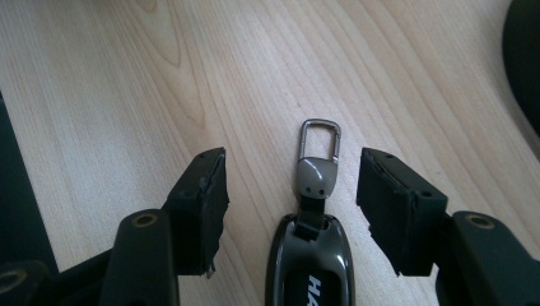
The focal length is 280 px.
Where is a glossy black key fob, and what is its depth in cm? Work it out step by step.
Pixel: (310, 273)
Edges: (269, 260), (352, 260)
Apparent span = 352 - 269 = 83 px
True span ≈ 3.9 cm
Distance = focal length × true span / apparent span = 280 × 3.9 / 83 = 13.2 cm
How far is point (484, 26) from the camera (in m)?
0.162
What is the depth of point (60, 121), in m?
0.156
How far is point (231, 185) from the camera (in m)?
0.149
